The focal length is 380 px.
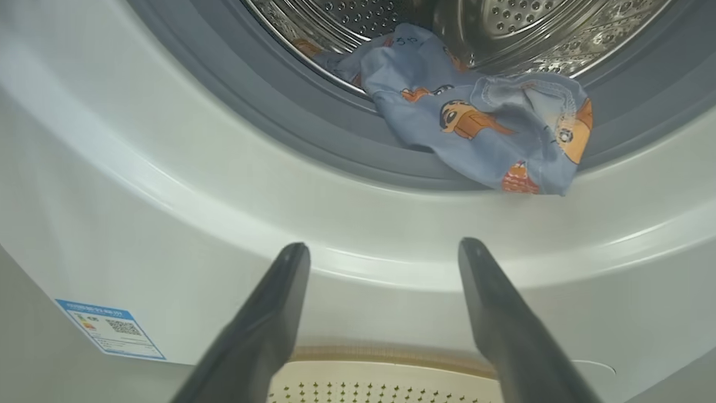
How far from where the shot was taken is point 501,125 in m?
0.221

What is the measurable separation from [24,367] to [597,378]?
592 mm

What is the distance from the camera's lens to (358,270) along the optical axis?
0.897 ft

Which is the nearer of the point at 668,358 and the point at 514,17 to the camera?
the point at 668,358

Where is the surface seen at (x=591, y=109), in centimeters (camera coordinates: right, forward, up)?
(13.1, 20.0, 5.2)

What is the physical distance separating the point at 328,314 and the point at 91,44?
233 millimetres

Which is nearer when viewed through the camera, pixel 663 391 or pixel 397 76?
pixel 397 76

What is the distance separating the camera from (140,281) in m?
0.299

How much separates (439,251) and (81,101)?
226 millimetres

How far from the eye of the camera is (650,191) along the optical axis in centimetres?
21.0

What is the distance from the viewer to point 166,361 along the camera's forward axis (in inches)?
15.88

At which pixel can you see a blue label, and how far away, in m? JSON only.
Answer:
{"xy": [111, 327], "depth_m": 0.359}

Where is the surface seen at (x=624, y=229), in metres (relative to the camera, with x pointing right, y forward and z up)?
(0.172, 0.229, -0.019)

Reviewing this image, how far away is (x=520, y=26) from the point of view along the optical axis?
0.445 meters

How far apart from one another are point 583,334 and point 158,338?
377 millimetres

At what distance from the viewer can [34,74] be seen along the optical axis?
0.188 meters

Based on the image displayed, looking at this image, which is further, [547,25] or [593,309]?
[547,25]

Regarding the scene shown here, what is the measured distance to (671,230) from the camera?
219mm
